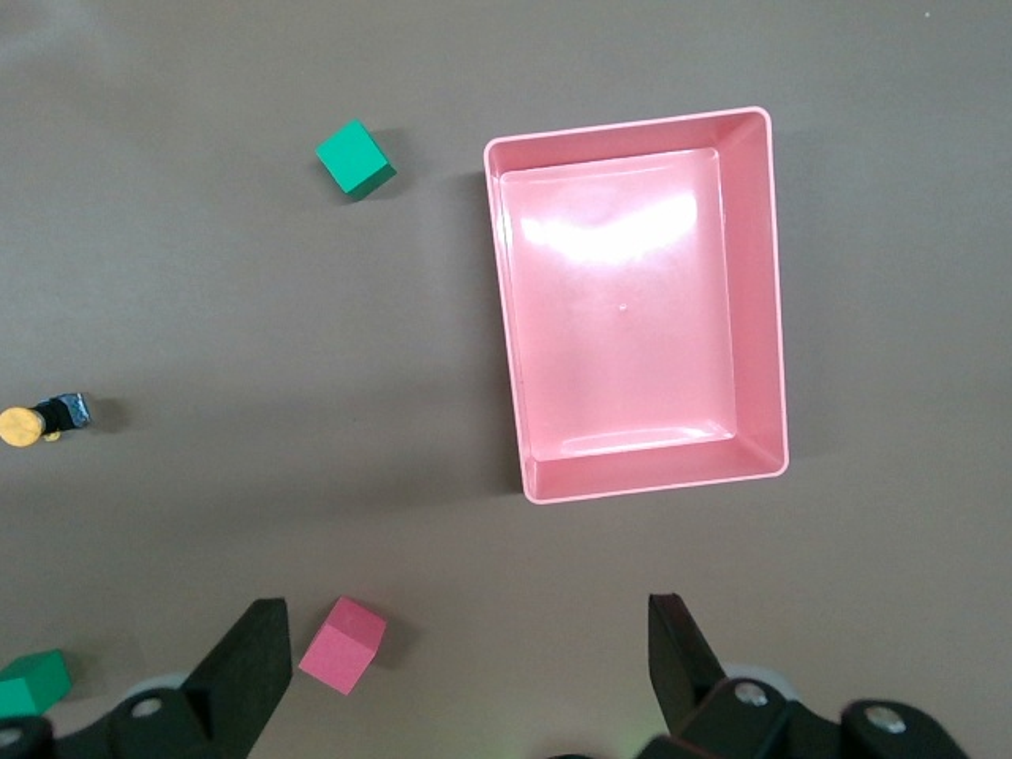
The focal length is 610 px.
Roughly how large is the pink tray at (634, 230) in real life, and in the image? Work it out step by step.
True size: about 32.8 cm
Edge pixels: (625, 124), (668, 485)
Size in pixels = sqrt((668 - 625)^2 + (485 - 124)^2) = 364 px
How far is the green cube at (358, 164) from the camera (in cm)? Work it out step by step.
True size: about 6.0 cm
Edge pixels: (335, 133), (375, 188)
Size in pixels = sqrt((375 - 335)^2 + (188 - 133)^2) = 68 px
Distance = focal length * true size / size in pixels = 610 * 6.0 / 68 = 53.8 cm
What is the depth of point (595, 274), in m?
0.62
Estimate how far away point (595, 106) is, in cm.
59.7
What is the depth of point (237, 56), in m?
0.59
